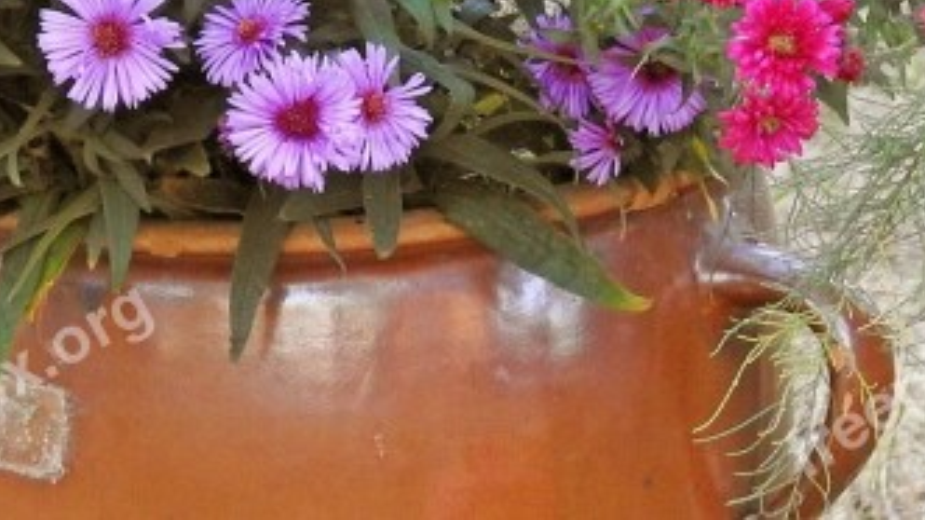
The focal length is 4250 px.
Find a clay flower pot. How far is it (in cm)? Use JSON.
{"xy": [361, 378], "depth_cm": 119.4}
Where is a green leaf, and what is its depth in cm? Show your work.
Location: (535, 247)
Edges: (445, 191), (644, 308)
Apparent size = sqrt((644 - 445)^2 + (308 - 191)^2) = 231 px
Physical size ≈ 6.4 cm
Depth = focal length * physical size / apparent size = 4250 * 6.4 / 231 = 117.7 cm
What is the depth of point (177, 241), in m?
1.20
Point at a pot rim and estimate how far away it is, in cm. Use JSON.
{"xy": [361, 236], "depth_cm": 119.0}
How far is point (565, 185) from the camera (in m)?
1.22
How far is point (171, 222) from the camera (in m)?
1.21
